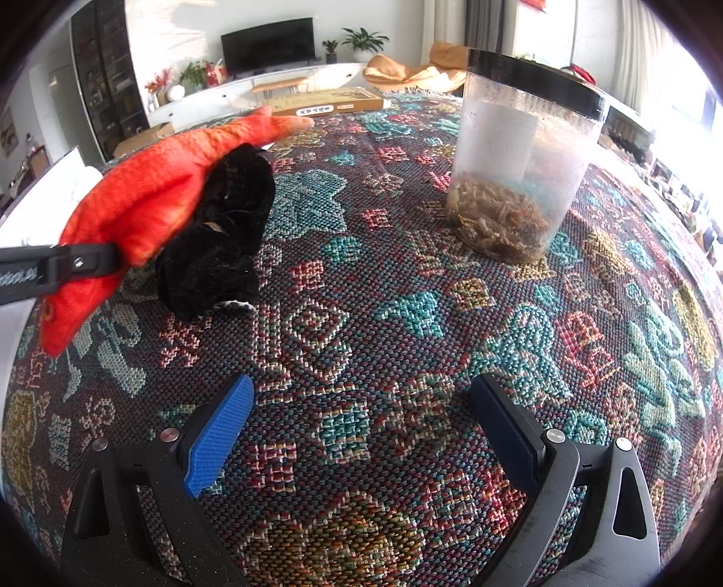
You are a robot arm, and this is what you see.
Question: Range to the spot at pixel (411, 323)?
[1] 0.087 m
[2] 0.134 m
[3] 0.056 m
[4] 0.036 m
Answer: [2] 0.134 m

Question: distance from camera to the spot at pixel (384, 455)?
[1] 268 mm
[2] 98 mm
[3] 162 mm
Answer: [2] 98 mm

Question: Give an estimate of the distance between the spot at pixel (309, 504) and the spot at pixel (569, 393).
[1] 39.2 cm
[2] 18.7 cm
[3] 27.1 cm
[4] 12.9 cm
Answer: [4] 12.9 cm

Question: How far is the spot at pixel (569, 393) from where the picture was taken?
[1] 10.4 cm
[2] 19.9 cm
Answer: [1] 10.4 cm

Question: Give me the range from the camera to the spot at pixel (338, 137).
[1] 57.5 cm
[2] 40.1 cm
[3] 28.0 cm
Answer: [3] 28.0 cm

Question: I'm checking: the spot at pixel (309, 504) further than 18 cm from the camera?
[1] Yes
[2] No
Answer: [2] No

